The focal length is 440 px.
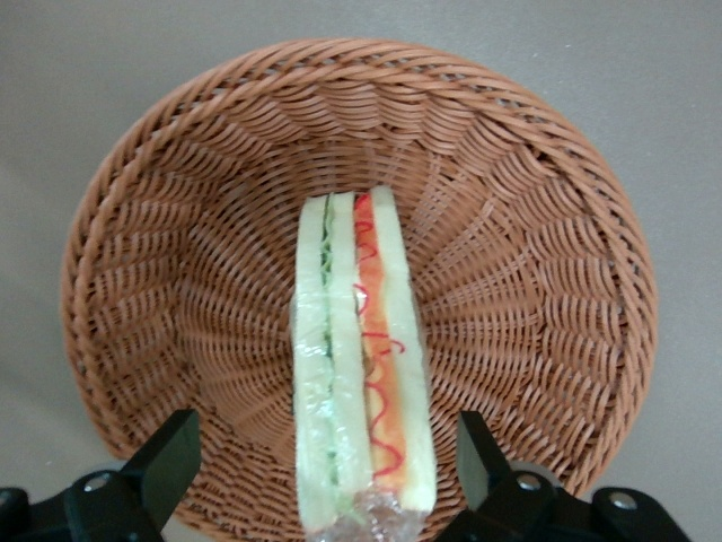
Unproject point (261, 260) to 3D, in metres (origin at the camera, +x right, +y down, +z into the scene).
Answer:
(-0.058, -0.009, 0.248)

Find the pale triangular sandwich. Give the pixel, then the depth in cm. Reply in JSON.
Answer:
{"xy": [359, 361], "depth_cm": 17.4}

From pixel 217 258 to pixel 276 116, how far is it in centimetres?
9.0

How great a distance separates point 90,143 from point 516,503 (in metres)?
0.276

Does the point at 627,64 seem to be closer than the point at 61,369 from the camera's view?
Yes

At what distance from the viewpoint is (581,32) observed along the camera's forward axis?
217 millimetres

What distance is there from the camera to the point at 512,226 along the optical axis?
0.780 feet

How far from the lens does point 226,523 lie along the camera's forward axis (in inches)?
10.23

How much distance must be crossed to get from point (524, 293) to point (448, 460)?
11.9cm

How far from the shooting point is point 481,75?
176mm

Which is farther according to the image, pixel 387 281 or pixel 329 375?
pixel 387 281

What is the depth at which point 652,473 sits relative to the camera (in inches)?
11.37

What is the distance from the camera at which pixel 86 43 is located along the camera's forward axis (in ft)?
0.768

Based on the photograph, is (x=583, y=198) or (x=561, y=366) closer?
(x=583, y=198)

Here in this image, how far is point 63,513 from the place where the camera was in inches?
3.85

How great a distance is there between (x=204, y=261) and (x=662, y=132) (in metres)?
0.259

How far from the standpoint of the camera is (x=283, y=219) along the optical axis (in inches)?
9.53

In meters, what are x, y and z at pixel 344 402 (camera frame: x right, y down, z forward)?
(-0.007, 0.047, 0.165)
